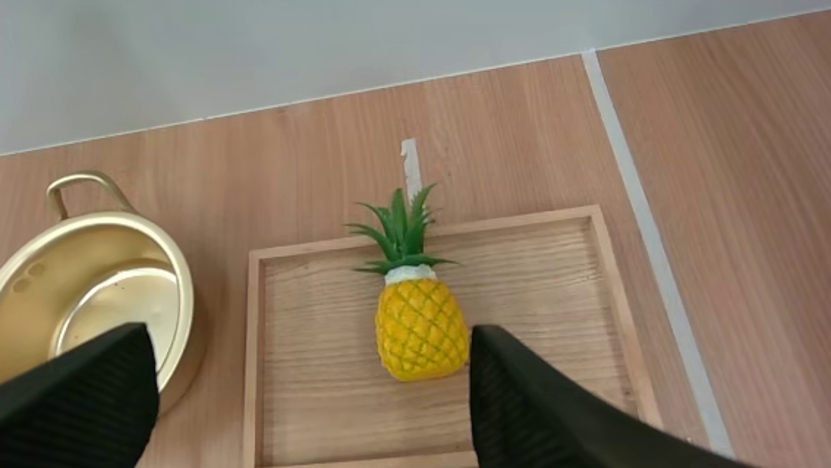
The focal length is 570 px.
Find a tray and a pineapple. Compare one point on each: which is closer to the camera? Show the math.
Tray: at (329, 414), depth ≈ 38.5 cm
Pineapple: at (422, 341), depth ≈ 34.0 cm
Compare the depths: 34.0 < 38.5
Answer: pineapple
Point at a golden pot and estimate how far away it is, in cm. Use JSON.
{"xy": [100, 272], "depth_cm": 45.4}
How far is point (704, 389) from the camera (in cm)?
35.7
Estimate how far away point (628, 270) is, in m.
0.398
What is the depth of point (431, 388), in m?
0.380
